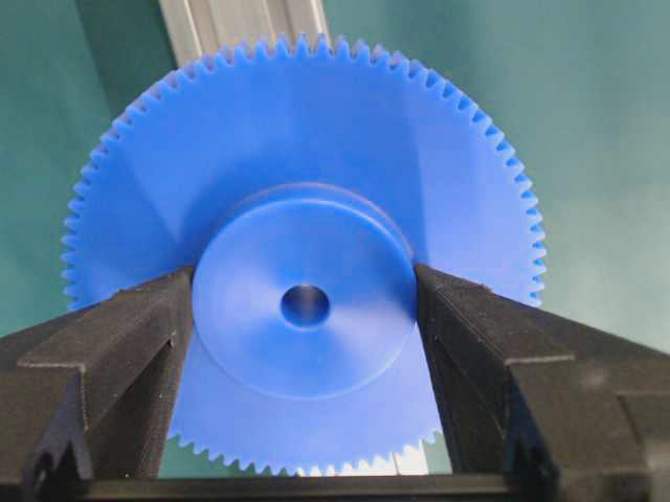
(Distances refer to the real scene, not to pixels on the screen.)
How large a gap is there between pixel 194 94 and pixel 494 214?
0.078 meters

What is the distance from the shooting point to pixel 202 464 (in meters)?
0.342

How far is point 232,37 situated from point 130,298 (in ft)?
0.509

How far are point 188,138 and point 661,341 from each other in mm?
243

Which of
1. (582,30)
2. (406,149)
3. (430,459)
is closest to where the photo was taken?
(406,149)

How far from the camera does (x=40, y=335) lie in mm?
111

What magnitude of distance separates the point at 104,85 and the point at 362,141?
173mm

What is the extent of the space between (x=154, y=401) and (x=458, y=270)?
0.265 ft

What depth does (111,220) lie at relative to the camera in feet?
0.536

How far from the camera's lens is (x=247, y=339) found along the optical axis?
160 millimetres

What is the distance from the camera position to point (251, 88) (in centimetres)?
15.3

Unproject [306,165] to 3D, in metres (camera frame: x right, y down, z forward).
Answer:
(-0.004, -0.019, 0.159)

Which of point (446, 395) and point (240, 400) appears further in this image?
point (240, 400)

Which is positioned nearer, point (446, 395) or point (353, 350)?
point (446, 395)

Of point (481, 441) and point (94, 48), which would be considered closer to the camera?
point (481, 441)

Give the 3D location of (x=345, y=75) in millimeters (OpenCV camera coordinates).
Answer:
(5, -39, 152)

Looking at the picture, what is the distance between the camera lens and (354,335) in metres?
0.160

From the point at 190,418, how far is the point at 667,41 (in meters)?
0.234

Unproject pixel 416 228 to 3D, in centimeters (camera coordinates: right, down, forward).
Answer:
(2.3, -0.4, 16.5)

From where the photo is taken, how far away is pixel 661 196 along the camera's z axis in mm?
288

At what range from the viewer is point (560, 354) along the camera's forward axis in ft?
0.320

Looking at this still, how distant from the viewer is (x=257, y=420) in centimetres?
17.8

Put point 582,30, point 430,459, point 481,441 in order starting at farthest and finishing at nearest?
1. point 430,459
2. point 582,30
3. point 481,441
